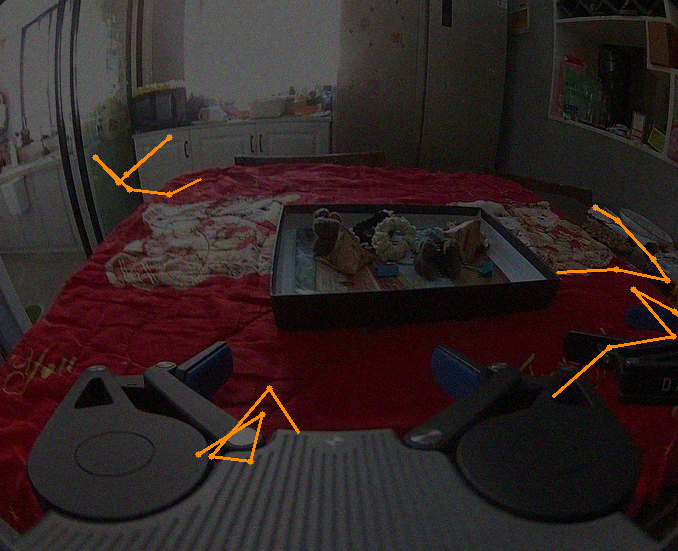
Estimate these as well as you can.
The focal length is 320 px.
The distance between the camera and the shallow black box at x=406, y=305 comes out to 282 mm.
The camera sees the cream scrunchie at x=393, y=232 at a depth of 407 mm.
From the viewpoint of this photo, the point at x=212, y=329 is 279 mm away.
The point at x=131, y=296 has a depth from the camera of 310 mm.
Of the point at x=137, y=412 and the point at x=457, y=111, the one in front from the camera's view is the point at x=137, y=412.
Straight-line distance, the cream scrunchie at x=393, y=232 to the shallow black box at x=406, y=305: 149 mm.
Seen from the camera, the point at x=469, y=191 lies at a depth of 667 mm.
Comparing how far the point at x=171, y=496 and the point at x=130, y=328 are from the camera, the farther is the point at x=130, y=328.
